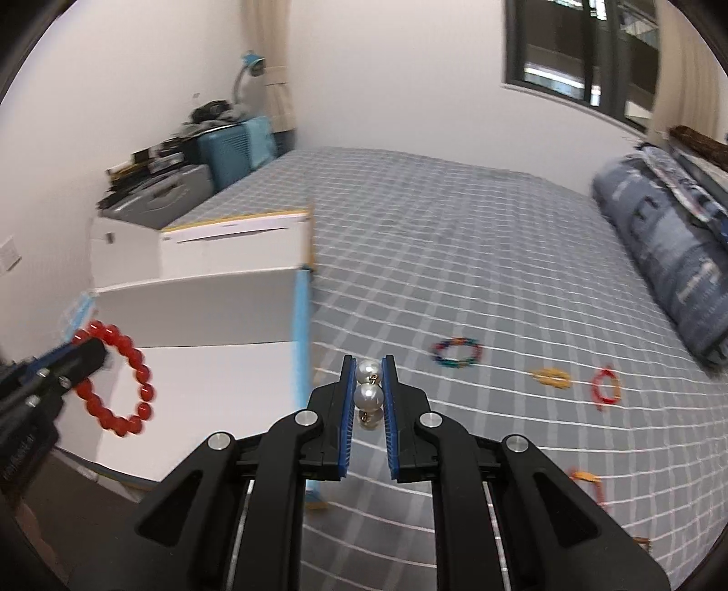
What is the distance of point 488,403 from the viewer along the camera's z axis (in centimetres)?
30.0

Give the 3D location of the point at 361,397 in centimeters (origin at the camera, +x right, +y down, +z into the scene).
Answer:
(-0.4, 4.1, 10.8)

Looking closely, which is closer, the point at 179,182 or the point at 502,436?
the point at 502,436

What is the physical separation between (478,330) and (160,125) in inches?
52.77

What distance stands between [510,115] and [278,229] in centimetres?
100.9

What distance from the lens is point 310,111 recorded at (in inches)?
44.10

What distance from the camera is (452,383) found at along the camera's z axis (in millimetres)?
325

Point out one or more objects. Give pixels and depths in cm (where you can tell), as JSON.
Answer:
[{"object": "box", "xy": [214, 382], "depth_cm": 31.1}, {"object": "folded blue duvet", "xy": [674, 255]}, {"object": "grey checked bedspread", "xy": [478, 273], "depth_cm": 53.3}, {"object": "multicoloured bracelet", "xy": [456, 353]}]

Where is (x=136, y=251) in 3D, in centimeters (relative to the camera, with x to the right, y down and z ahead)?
(-43.8, -8.3, 38.0)

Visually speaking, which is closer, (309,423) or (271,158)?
(309,423)

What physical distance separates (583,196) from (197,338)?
1344 millimetres

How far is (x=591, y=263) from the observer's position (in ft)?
1.939

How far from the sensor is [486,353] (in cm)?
36.6

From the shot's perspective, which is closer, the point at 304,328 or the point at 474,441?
the point at 474,441

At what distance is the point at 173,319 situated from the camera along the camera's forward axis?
0.314m

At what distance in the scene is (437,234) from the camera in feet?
2.173

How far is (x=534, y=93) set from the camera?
752 mm

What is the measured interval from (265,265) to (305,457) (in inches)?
19.39
